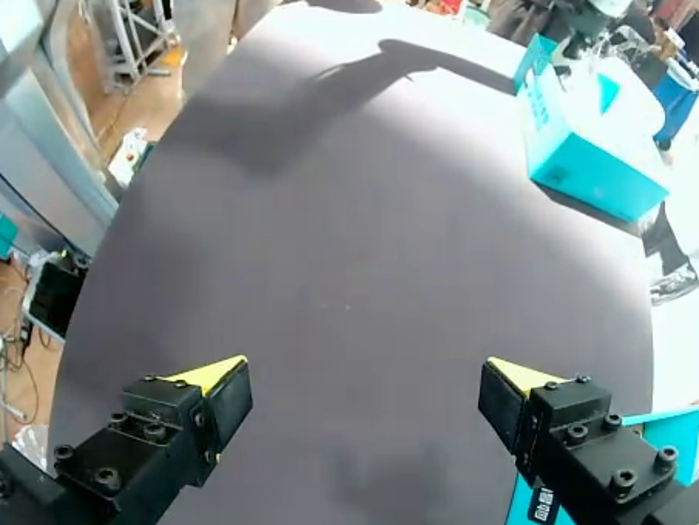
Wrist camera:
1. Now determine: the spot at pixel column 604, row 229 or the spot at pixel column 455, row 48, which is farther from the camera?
the spot at pixel column 455, row 48
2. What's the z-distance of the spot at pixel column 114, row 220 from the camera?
0.397 m
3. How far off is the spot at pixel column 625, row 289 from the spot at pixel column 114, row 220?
0.886 m
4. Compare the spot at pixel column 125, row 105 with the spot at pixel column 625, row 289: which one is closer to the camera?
the spot at pixel column 625, row 289
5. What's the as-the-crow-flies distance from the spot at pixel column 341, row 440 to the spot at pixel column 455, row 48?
0.858 m
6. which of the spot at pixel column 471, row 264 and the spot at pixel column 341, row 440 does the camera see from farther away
the spot at pixel column 471, row 264
